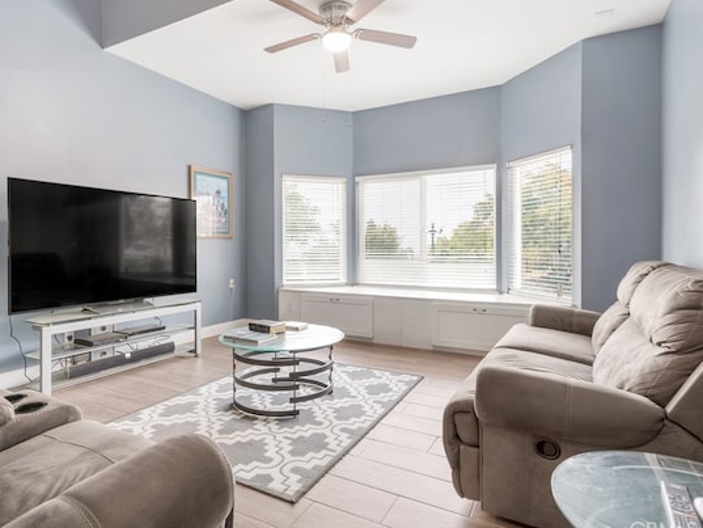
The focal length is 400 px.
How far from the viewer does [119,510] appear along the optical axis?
0.75 meters

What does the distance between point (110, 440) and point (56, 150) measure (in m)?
3.06

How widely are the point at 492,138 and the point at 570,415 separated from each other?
3776mm

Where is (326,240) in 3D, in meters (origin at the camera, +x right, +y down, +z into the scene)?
(-0.35, -0.32, 5.36)

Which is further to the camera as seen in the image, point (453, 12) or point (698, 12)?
point (453, 12)

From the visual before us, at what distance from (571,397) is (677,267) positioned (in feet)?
4.35

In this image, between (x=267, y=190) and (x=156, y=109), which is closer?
(x=156, y=109)

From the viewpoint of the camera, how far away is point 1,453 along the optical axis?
1.21 meters

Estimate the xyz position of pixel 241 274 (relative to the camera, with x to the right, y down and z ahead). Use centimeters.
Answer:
(-149, 14, 529)

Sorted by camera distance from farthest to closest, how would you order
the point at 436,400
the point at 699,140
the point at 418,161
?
the point at 418,161 → the point at 436,400 → the point at 699,140

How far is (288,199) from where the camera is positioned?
17.1ft

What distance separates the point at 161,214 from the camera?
149 inches

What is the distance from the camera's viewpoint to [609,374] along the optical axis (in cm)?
180

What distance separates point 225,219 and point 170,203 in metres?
1.15

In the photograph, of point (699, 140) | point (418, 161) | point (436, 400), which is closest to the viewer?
point (699, 140)

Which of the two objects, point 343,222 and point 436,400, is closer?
point 436,400

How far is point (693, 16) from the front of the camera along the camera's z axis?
252 cm

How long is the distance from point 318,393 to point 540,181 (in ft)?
10.1

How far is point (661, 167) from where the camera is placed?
10.9ft

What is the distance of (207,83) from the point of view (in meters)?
4.40

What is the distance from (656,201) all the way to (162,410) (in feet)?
13.6

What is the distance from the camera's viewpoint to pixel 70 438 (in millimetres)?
1299

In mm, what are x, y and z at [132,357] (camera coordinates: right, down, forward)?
(-2033, 861, 3612)
